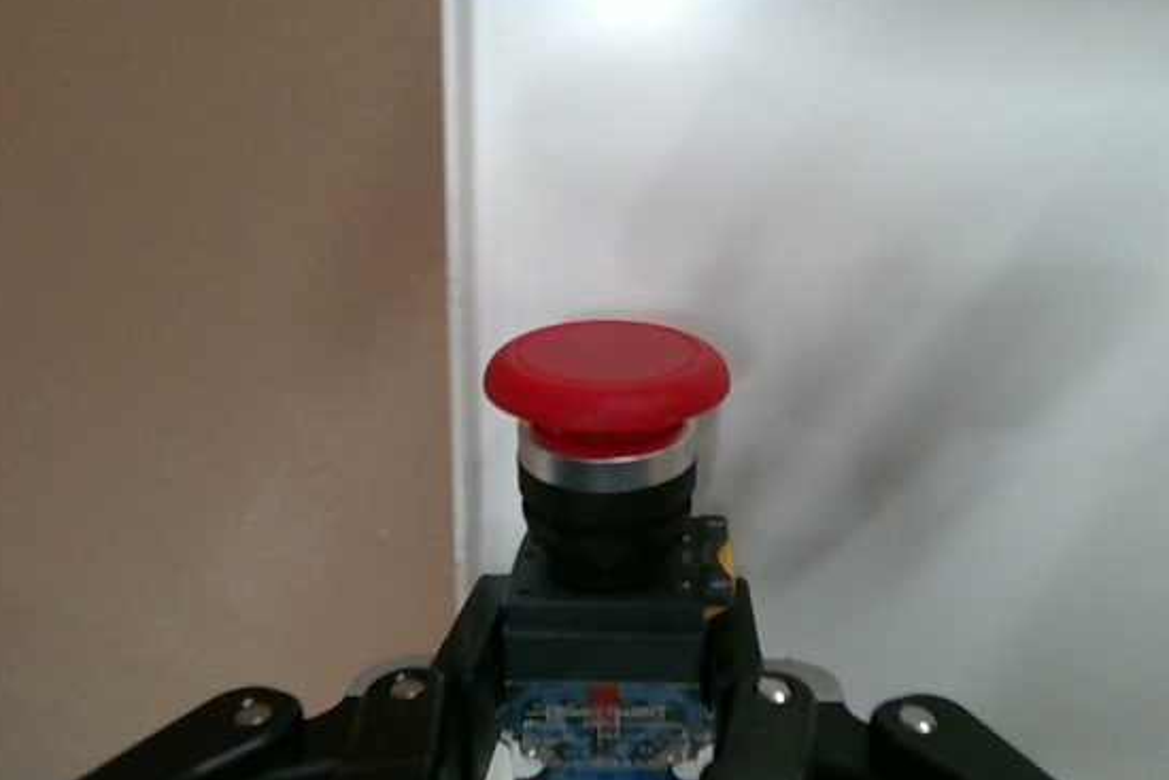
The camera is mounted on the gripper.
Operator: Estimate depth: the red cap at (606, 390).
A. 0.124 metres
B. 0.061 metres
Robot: A
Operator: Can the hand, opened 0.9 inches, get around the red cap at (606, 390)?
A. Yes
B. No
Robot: B
